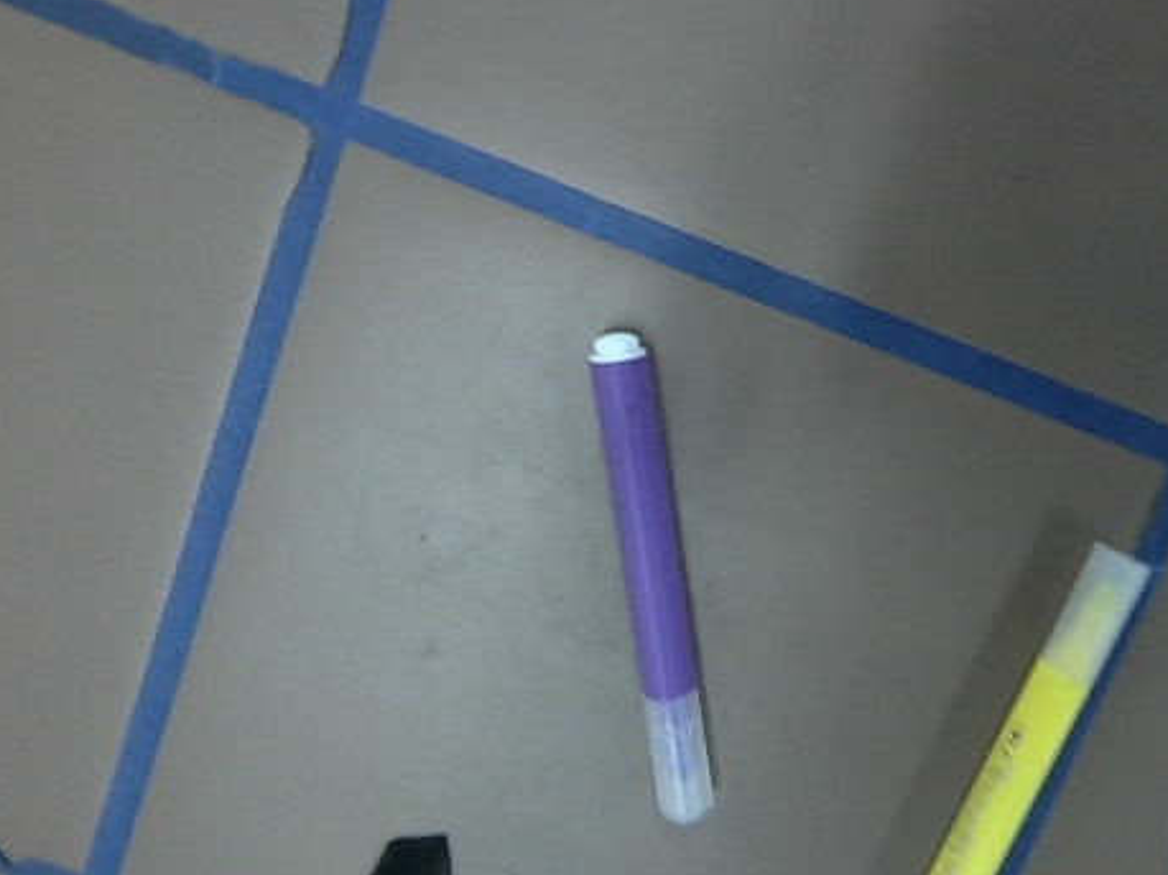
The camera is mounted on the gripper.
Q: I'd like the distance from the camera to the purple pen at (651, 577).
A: I'd estimate 0.314 meters.
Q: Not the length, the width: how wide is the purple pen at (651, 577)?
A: 0.017 meters wide.
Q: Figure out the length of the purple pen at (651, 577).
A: Roughly 0.139 meters.
